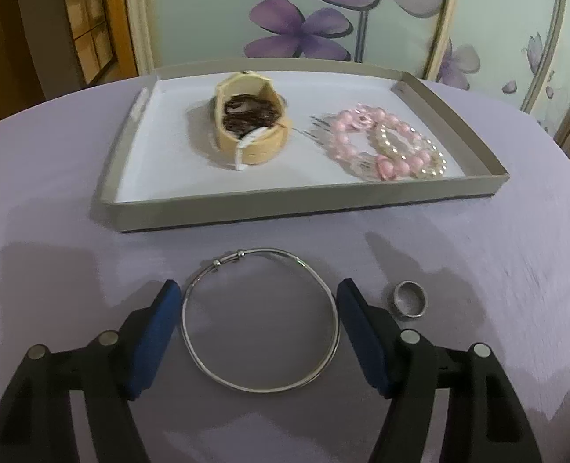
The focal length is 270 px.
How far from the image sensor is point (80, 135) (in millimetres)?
193

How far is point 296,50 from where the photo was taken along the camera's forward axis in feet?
1.871

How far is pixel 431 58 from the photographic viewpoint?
0.613 metres

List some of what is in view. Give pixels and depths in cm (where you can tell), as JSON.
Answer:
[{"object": "cream watch", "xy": [257, 123]}, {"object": "shallow grey tray", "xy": [454, 123], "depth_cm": 22.5}, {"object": "silver ring", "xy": [410, 298]}, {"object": "thin silver bangle", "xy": [262, 322]}, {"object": "pink bead bracelet", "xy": [384, 135]}, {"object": "desk", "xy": [480, 282], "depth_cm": 14.0}]

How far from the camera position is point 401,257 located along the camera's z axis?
0.149m

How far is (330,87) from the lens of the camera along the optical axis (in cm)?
26.4

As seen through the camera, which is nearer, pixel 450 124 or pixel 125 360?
pixel 125 360

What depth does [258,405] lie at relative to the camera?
9.8 cm

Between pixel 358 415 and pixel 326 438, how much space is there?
0.018m

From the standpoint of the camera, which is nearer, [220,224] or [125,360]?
[125,360]

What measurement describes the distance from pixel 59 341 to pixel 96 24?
10.607 feet

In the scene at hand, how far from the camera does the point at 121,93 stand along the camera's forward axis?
24.1cm

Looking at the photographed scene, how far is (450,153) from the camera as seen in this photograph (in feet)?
0.719

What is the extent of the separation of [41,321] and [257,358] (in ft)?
0.411

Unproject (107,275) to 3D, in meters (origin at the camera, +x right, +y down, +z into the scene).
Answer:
(-0.096, 0.026, 0.124)

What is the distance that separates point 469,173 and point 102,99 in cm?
39.8

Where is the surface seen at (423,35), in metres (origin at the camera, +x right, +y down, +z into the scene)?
(0.424, -0.555, 0.553)

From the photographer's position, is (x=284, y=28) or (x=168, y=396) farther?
(x=284, y=28)
